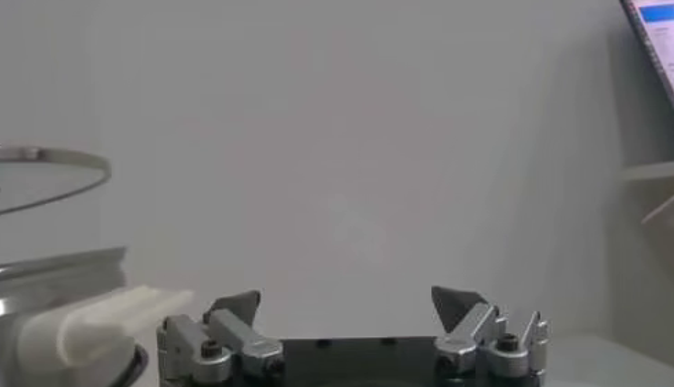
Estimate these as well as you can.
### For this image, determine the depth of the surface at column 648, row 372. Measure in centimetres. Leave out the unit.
47.3

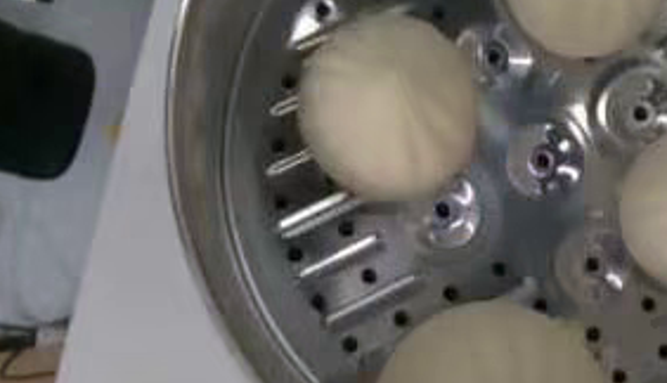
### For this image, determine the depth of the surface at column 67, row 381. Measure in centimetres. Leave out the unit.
50.3

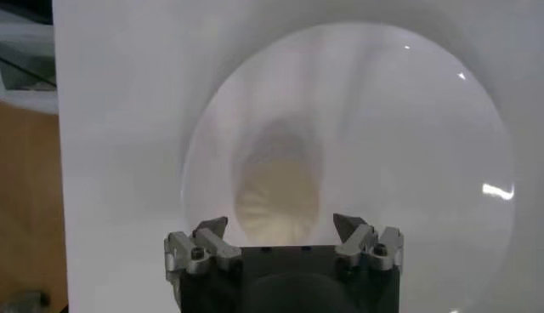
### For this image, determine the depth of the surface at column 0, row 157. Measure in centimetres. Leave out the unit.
97.9

